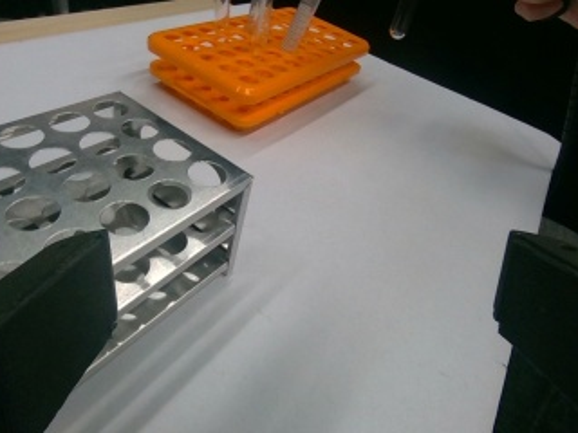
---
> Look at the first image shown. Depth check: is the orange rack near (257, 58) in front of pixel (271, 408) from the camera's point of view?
No
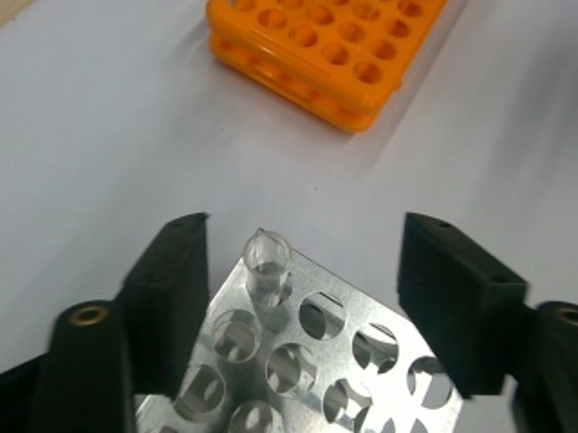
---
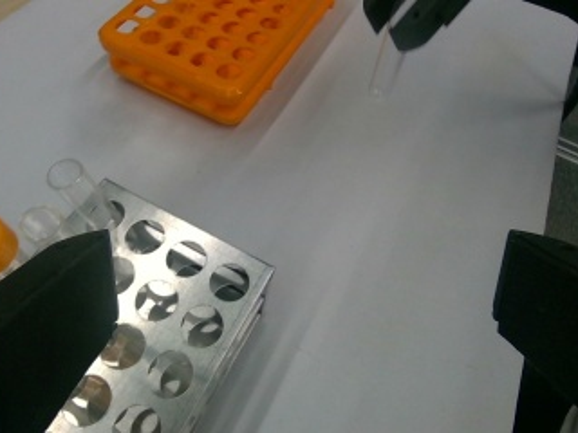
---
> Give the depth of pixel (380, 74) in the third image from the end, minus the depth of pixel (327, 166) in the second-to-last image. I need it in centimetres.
27.0 cm
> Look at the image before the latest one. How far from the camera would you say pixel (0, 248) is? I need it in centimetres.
About 20.8 cm
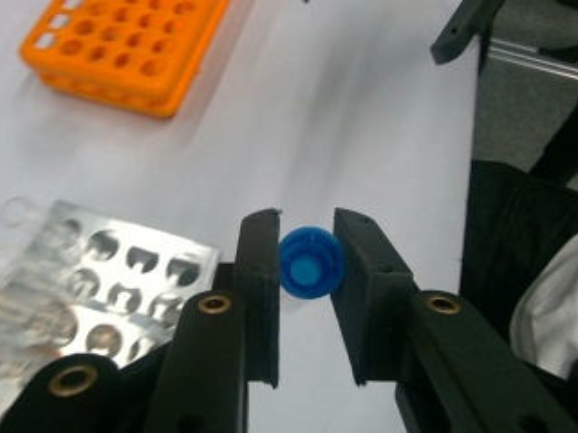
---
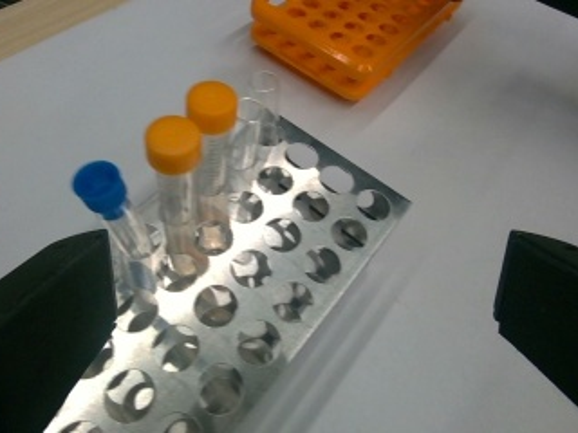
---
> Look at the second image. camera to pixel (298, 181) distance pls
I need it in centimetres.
About 25.5 cm
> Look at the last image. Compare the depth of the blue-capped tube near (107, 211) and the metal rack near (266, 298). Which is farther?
The metal rack
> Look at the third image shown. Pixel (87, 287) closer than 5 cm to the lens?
No
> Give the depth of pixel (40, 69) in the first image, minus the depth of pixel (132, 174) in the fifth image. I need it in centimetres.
6.9 cm
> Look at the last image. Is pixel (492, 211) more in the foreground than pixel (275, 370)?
No
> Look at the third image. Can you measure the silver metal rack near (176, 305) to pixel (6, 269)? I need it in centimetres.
About 6.7 cm
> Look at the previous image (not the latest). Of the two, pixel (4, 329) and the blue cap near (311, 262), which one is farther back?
Pixel (4, 329)
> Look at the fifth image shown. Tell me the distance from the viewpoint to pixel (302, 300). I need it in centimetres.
About 17.4 cm
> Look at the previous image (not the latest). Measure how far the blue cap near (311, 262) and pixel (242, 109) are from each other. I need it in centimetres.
About 27.5 cm
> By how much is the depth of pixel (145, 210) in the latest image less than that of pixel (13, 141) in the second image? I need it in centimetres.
4.6 cm
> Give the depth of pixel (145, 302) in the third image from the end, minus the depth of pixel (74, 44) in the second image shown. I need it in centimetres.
-9.5 cm
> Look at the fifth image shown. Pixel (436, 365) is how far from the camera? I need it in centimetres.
About 24.5 cm
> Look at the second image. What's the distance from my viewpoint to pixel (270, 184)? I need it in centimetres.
About 25.1 cm
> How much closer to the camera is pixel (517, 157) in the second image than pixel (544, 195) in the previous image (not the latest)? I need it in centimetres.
15.7 cm
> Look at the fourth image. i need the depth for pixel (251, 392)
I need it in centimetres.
About 25.5 cm
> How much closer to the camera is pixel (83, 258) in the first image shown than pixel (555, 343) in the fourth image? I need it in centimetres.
28.3 cm
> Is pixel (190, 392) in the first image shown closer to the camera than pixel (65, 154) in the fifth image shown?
Yes
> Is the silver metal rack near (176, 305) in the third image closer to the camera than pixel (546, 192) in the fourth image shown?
Yes
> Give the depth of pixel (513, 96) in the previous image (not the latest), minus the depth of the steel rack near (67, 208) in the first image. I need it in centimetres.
108.0 cm
